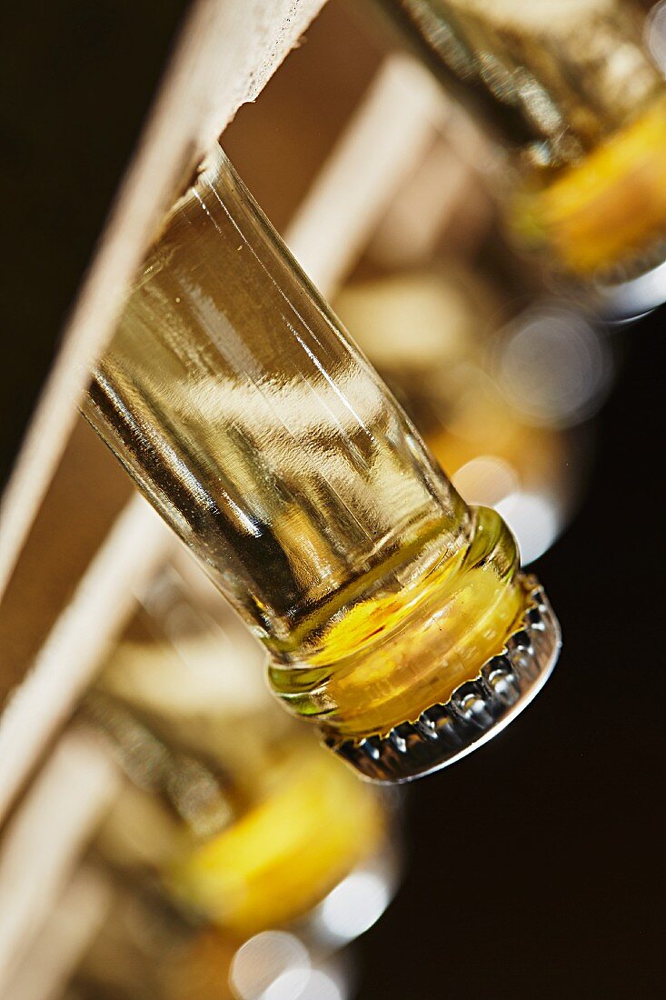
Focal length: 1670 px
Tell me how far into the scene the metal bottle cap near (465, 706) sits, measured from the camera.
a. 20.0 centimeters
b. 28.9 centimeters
a
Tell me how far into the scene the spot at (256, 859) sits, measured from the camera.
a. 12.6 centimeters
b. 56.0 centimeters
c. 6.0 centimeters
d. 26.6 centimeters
d
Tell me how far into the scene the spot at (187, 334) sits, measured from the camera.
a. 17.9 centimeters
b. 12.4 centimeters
a
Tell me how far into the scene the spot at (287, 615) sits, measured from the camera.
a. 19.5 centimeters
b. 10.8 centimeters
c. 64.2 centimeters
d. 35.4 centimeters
a
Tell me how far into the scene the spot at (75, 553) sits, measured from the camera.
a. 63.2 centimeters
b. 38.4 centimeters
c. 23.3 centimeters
c
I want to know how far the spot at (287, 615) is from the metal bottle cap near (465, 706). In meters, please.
0.025 meters
